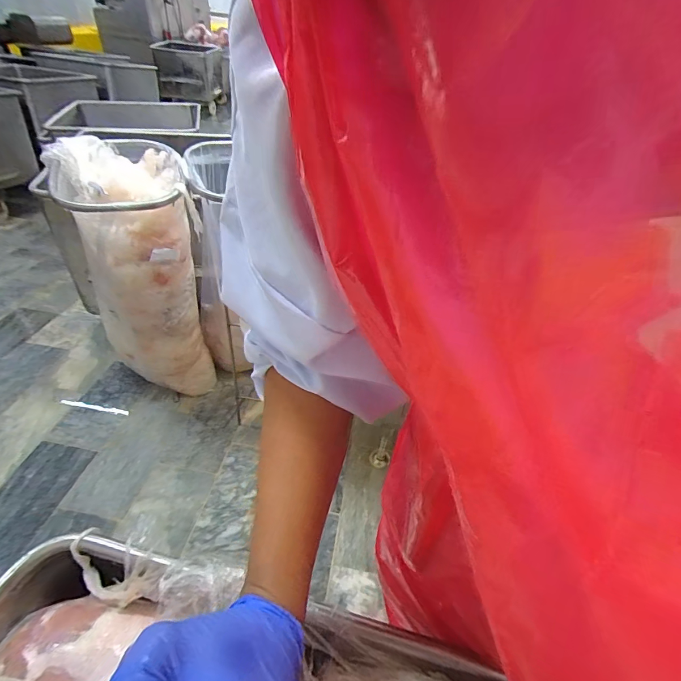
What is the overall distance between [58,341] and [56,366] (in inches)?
4.21

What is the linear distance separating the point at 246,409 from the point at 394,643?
1105 mm

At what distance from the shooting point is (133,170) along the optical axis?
100.5cm

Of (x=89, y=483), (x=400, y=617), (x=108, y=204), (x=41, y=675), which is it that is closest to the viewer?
(x=41, y=675)

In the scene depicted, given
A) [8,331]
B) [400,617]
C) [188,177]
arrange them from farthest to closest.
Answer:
1. [8,331]
2. [188,177]
3. [400,617]

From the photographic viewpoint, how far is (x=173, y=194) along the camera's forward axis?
0.962 meters

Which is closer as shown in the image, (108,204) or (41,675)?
(41,675)

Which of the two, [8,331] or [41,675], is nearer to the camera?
[41,675]

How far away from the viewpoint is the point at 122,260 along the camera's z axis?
3.112 ft

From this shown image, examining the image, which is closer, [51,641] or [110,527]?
[51,641]

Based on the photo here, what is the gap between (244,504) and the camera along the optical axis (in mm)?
1169

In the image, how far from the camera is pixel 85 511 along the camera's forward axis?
1.089 meters

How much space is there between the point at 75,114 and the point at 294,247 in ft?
7.870

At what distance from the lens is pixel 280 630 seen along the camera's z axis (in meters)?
0.223

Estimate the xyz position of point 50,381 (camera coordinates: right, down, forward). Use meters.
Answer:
(-1.077, 0.153, 1.427)

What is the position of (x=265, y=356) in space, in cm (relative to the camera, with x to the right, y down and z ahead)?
(-6.1, 1.3, 31.4)

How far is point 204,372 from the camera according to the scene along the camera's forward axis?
143.3 cm

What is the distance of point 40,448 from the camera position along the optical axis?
4.052 feet

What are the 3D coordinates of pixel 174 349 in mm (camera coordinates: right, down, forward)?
(-545, 31, 1262)

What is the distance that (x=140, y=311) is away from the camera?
110.3 centimetres

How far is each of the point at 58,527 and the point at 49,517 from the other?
0.164 ft

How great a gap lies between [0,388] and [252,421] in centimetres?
85.9

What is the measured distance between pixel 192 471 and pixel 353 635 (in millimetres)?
988
